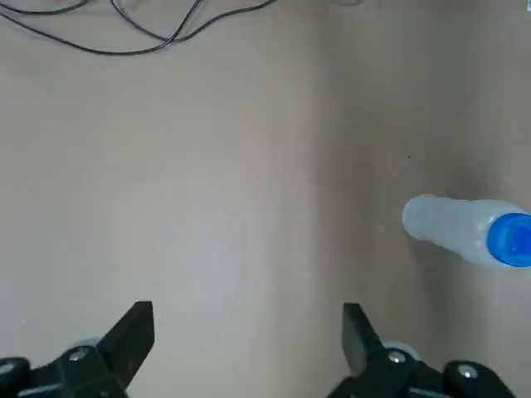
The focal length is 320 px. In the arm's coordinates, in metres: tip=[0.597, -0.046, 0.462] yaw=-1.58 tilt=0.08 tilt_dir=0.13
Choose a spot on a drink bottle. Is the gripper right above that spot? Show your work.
Drink bottle: pixel (465, 231)
Where the gripper would land: (269, 219)
Gap right in the picture ≈ 0.260 m
Gap up in the picture ≈ 0.000 m
Picture right, in the arm's axes = (cos(yaw), sin(yaw)) = (cos(-1.58), sin(-1.58)) = (-0.009, -1.000)
Picture up, in the arm's axes = (-sin(yaw), cos(yaw)) = (1.000, -0.009)
Move = gap right · picture right + gap up · picture up = 0.260 · (-0.009, -1.000) + 0.000 · (1.000, -0.009) = (-0.002, -0.260) m
Goal = tip + move = (0.597, -0.046) + (-0.002, -0.260) = (0.595, -0.306) m
Length of the move = √((-0.002)² + (-0.260)²) = 0.260 m
Lined up (within 0.02 m)? 0.260 ≥ 0.02, so no
